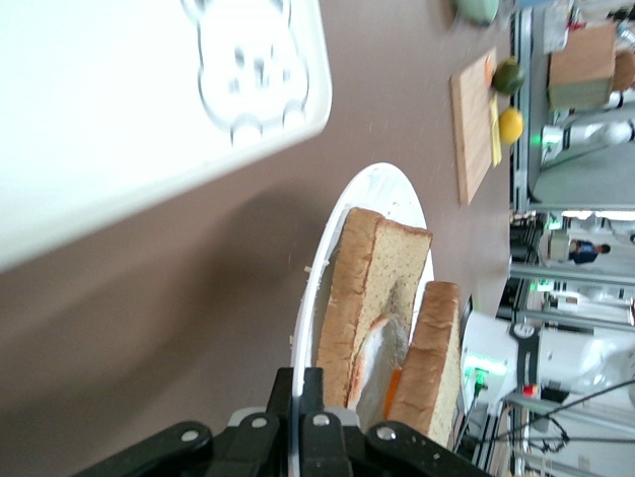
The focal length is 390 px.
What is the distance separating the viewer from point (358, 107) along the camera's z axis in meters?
0.393

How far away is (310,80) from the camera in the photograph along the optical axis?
320 millimetres

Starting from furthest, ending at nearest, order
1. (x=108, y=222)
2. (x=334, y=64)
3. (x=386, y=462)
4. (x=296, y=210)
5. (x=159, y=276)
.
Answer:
(x=334, y=64) > (x=296, y=210) > (x=159, y=276) > (x=108, y=222) > (x=386, y=462)

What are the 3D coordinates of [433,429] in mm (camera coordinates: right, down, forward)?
(55, 90, 183)

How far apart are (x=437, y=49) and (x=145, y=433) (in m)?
0.620

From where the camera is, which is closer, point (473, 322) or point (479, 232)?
point (473, 322)

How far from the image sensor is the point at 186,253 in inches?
8.90

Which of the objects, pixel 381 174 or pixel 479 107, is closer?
pixel 381 174

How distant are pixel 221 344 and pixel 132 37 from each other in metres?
0.178

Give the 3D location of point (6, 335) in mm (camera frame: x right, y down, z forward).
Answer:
(-123, 38, 155)

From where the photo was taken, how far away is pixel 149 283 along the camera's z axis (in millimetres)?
207

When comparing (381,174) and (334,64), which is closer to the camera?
(381,174)

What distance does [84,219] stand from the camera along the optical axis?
0.177 m

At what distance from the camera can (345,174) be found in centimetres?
37.6

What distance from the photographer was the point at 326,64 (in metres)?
0.339

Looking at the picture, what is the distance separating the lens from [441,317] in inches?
7.90

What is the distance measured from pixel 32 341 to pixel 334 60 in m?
0.306

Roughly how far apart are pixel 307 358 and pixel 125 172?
127 mm

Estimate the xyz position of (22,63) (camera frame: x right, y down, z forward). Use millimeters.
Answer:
(-116, -69, 156)

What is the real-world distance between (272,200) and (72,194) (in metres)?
0.137

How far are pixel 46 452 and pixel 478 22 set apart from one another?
3.135 ft

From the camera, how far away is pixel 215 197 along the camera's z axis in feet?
0.796

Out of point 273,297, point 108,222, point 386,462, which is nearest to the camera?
point 386,462
